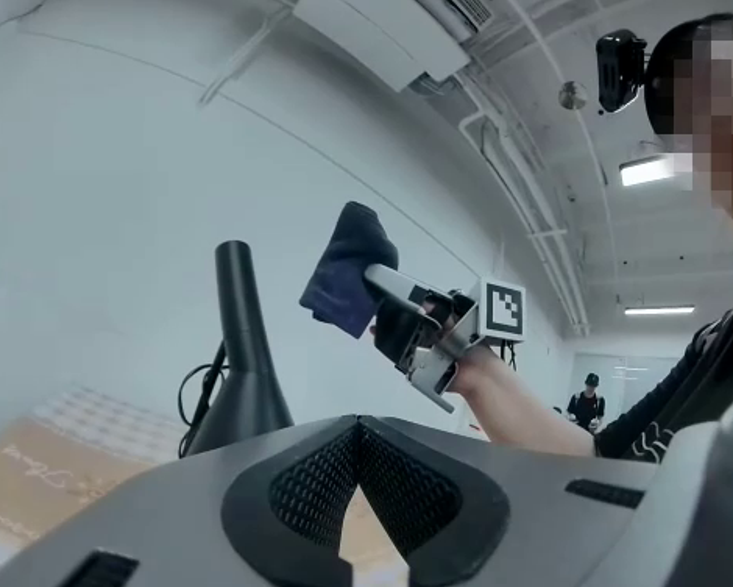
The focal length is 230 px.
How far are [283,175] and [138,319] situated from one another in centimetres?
90.7

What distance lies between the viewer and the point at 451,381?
248mm

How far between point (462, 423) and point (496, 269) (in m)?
1.553

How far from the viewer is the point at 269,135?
1.023 metres

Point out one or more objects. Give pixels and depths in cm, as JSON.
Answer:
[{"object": "lamp", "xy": [239, 364], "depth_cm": 20.7}]

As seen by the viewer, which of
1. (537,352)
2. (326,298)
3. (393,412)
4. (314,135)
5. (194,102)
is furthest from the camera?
(537,352)

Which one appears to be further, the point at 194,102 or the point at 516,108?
the point at 516,108

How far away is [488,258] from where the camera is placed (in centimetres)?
219.7

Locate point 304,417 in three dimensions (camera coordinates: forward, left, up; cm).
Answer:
(101.2, 28.8, -58.8)

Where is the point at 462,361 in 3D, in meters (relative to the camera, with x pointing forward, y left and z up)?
(0.248, -0.107, -0.075)

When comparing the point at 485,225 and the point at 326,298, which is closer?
the point at 326,298

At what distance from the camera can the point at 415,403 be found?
1451 mm

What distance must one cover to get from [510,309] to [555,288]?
3464 mm

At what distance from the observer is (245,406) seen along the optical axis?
0.612 feet

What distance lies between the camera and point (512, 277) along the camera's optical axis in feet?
8.266

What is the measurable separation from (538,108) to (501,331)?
8.886ft

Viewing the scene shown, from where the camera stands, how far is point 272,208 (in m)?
1.023

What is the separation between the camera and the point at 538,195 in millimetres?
1654
